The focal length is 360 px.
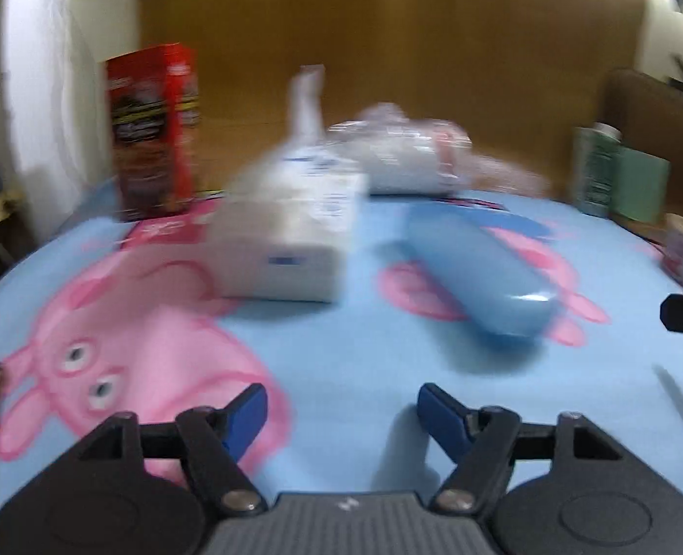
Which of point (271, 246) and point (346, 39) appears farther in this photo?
point (346, 39)

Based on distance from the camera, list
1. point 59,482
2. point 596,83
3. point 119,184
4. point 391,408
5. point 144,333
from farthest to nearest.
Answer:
point 596,83 → point 119,184 → point 144,333 → point 391,408 → point 59,482

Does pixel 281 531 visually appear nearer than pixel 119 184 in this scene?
Yes

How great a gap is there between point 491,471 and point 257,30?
0.536 m

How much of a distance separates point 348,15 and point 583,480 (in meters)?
0.518

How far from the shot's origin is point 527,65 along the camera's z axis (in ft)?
1.293

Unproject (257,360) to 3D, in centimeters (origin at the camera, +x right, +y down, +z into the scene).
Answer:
(-4.4, 4.3, 18.2)

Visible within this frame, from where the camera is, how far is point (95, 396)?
154 mm

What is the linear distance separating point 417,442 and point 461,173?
320 millimetres

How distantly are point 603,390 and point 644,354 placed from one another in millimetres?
62

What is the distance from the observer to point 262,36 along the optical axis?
41.3 centimetres

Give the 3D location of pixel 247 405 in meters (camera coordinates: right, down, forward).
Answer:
(-0.031, 0.042, 0.111)

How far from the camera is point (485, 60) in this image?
403mm

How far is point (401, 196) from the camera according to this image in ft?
1.307

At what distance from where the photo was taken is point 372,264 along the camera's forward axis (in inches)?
10.47

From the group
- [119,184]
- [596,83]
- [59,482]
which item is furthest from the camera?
[596,83]

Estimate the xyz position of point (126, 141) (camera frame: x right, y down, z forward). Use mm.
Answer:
(-231, -151, 324)

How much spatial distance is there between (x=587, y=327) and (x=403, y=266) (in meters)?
0.140

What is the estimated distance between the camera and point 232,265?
21.8 centimetres

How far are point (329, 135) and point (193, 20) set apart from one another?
11.50 inches

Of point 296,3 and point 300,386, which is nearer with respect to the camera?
point 300,386

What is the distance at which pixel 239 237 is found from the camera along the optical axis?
0.683ft

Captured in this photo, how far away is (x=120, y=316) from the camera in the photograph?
0.211 m
